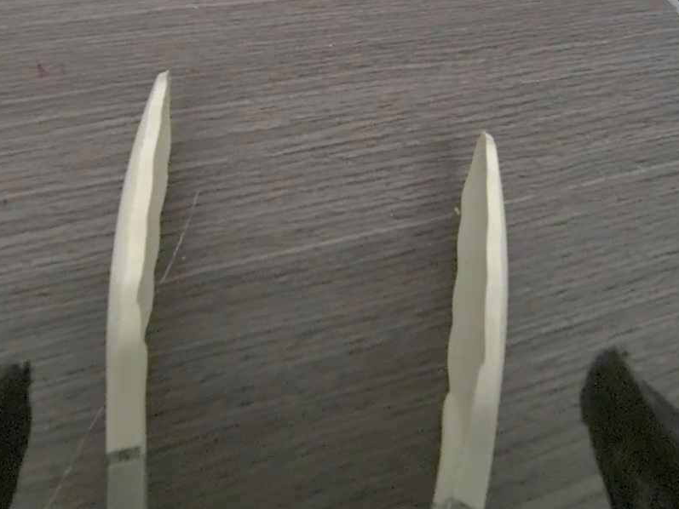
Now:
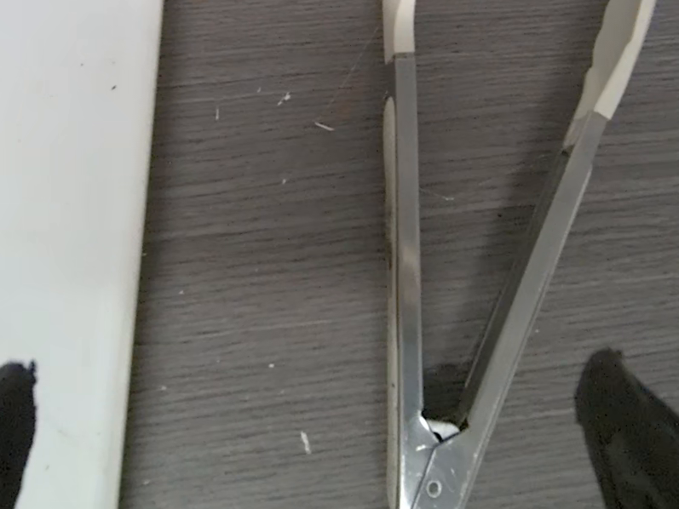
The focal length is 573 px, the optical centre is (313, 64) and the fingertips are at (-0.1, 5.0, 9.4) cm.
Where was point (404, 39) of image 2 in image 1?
[125, 423]
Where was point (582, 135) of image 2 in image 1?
out of view
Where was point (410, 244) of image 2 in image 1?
out of view
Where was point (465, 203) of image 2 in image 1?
out of view
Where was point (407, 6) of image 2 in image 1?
[129, 360]
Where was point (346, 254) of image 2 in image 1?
out of view
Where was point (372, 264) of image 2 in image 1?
out of view
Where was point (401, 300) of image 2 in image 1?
out of view
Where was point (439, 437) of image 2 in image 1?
out of view
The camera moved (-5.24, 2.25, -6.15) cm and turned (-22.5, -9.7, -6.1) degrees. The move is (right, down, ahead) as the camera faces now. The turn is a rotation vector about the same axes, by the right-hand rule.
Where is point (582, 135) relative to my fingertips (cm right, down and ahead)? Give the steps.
In image 1: out of view, so can't triangulate
Depth ≈ 19.6 cm
Right of the camera = (x - centre x) × depth / focal length = (582 - 313) × 19.6 / 573 = 9.2 cm
Down from the camera = (y - centre y) × depth / focal length = (135 - 64) × 19.6 / 573 = 2.4 cm
From the fingertips = (right, down, depth) - fingertips = (9.2, 2.4, 19.6) - (-0.1, 5.0, 9.4) = (9.3, -2.6, 10.2) cm
Between the fingers? no
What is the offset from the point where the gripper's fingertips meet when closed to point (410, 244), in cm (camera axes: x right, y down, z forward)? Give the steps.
In image 1: out of view, so can't triangulate
Depth ≈ 19.4 cm
Right of the camera ≈ 3.3 cm
Down from the camera ≈ 5.7 cm
From the fingertips = (right, down, depth) - fingertips = (3.3, 5.7, 19.4) - (-0.1, 5.0, 9.4) = (3.4, 0.7, 10.0) cm
Between the fingers? no
